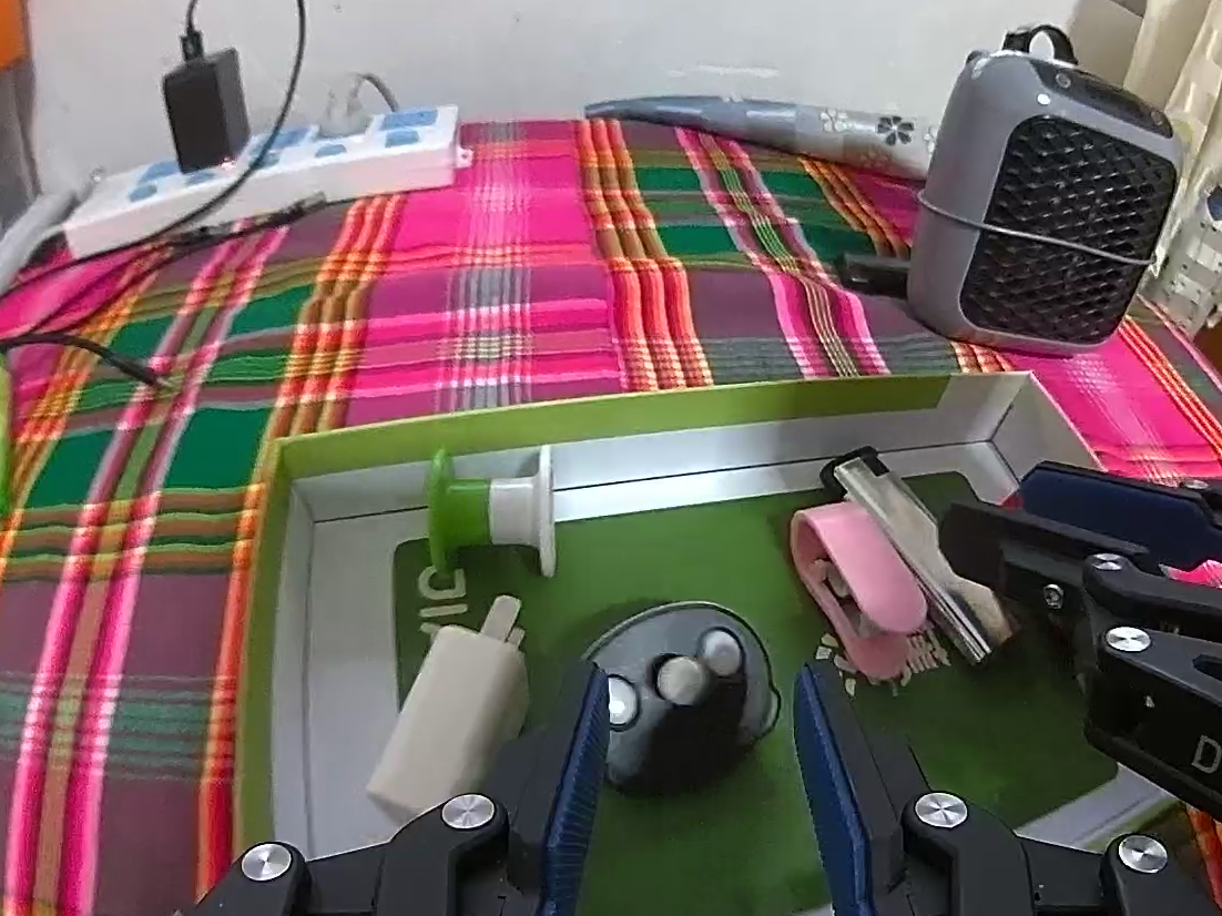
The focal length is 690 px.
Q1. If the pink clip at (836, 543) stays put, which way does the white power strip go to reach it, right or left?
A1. right

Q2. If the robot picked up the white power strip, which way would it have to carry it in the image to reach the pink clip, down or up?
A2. down

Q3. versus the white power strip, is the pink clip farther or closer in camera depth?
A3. closer

